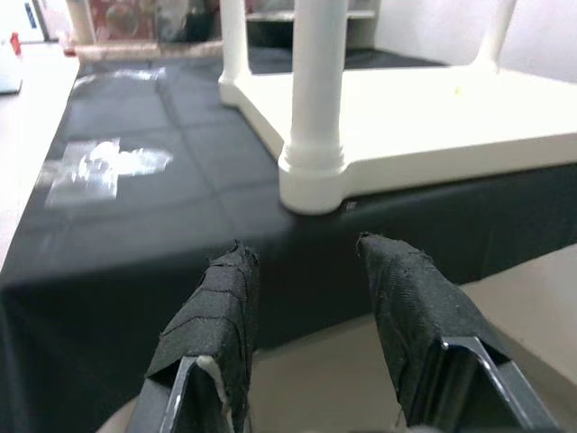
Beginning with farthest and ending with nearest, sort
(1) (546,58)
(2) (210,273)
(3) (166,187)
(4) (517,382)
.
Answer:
(1) (546,58) > (3) (166,187) > (2) (210,273) > (4) (517,382)

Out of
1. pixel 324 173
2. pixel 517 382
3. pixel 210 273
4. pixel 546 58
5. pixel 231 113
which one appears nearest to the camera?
pixel 517 382

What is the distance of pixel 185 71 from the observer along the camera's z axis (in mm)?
784

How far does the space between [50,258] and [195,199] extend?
0.12 meters

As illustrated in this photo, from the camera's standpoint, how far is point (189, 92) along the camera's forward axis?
2.099 feet

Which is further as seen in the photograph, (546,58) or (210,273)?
(546,58)

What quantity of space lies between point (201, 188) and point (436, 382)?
0.996 ft

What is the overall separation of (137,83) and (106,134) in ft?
0.93

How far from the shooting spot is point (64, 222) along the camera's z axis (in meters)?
0.29

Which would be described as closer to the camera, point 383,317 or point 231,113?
point 383,317

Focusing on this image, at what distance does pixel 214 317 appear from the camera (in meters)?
0.07

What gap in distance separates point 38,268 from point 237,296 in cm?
22.3

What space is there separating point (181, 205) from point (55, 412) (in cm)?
16.8

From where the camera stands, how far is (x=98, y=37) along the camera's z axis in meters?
1.14

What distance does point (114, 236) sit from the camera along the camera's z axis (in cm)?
27.3

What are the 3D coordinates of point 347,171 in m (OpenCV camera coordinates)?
(0.043, -0.033, 0.288)

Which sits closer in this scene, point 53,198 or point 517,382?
point 517,382

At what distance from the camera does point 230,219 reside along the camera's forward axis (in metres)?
0.30

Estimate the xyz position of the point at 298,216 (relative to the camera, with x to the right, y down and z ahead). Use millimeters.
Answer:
(5, 2, 304)

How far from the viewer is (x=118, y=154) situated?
404 millimetres

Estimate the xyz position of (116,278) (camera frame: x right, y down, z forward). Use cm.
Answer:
(-11.5, 4.2, 24.2)

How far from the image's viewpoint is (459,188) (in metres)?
0.33

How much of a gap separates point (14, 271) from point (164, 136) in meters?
0.26
